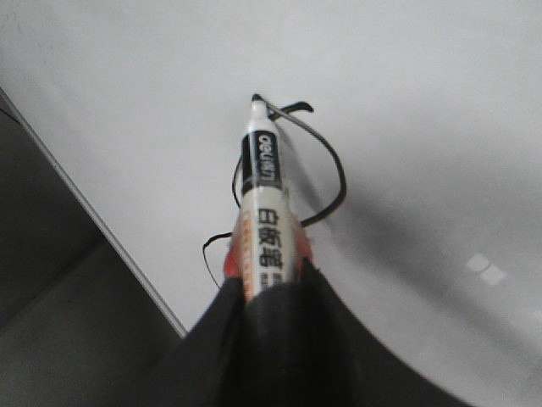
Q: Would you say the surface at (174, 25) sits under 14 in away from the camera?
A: Yes
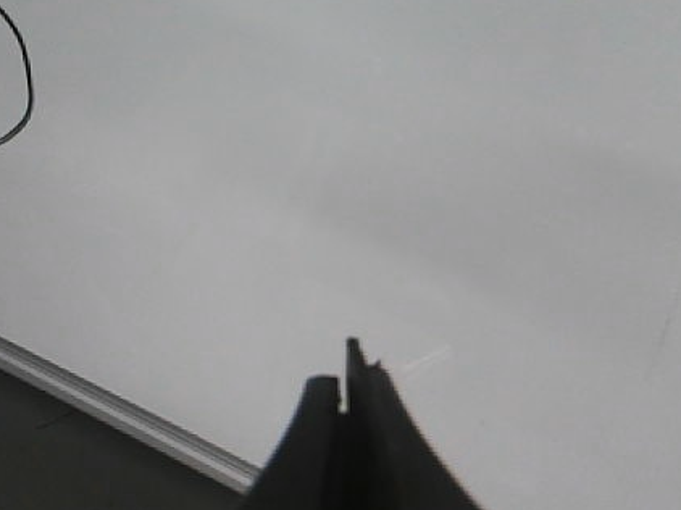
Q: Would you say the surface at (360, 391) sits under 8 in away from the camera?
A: Yes
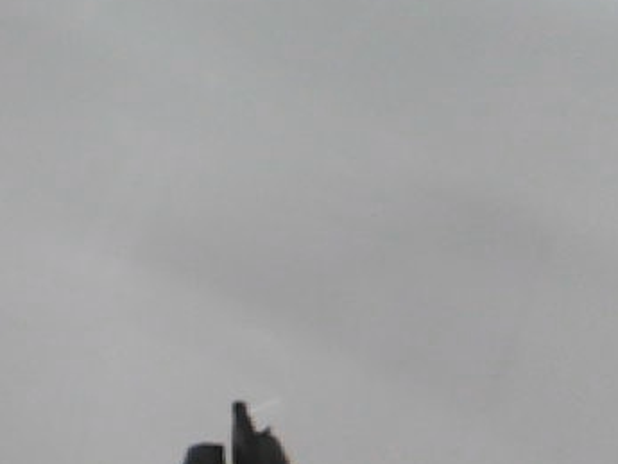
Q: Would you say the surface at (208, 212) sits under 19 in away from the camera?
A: Yes
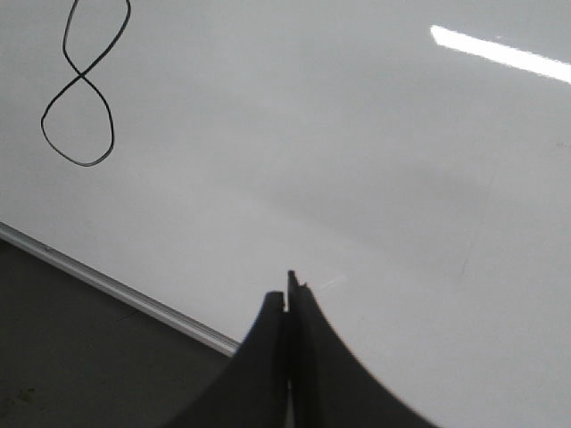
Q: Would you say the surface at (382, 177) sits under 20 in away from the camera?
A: Yes
